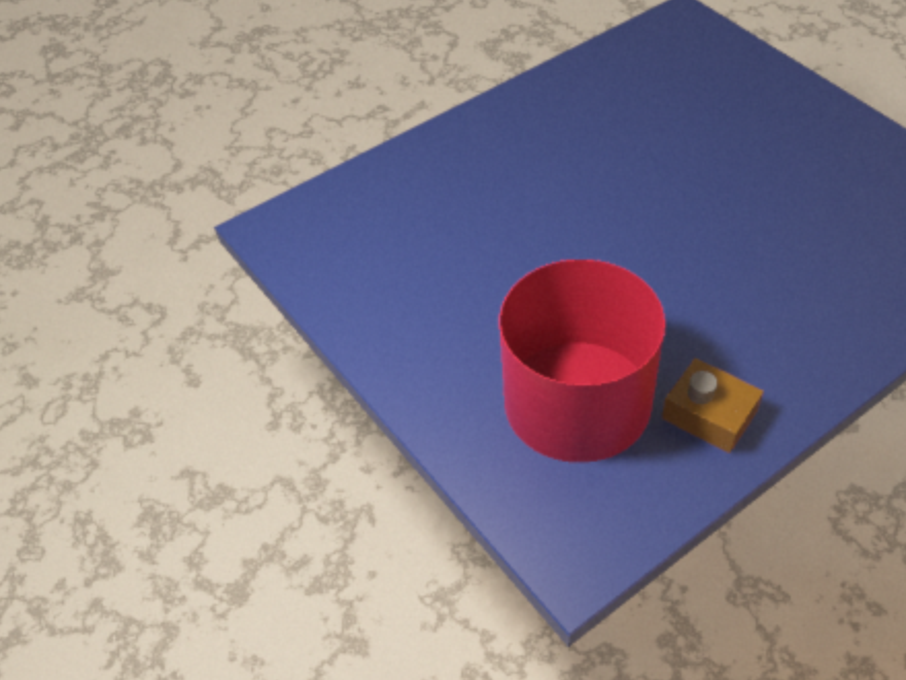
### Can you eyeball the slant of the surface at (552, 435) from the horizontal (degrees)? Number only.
90

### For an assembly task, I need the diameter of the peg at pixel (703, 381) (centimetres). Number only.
2.6

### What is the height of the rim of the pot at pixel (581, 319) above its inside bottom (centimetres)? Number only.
12.8

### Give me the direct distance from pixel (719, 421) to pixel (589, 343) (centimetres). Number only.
18.0

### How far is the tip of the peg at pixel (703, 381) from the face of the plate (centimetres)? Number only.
2.0

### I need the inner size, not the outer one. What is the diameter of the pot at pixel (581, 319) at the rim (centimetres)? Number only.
15.3

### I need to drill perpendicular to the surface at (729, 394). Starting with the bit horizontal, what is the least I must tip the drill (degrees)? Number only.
90

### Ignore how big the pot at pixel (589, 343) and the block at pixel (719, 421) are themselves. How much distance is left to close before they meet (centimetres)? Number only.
1.2

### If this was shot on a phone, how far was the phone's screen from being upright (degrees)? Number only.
50

